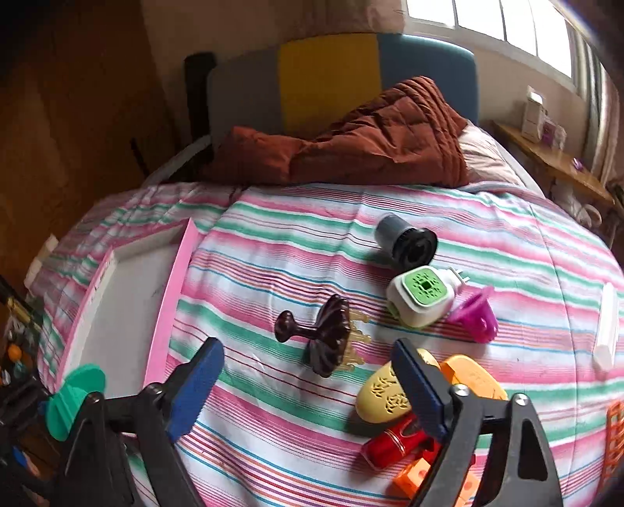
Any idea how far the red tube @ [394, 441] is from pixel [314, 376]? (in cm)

9 centimetres

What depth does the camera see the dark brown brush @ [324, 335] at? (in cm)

16 centimetres

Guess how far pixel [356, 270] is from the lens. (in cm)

26 centimetres

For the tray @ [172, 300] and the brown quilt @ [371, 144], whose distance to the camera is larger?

The brown quilt

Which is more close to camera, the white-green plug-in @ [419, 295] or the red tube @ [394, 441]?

The red tube

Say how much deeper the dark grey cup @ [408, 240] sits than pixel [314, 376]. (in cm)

3 centimetres

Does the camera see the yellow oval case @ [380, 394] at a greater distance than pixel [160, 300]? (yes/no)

No

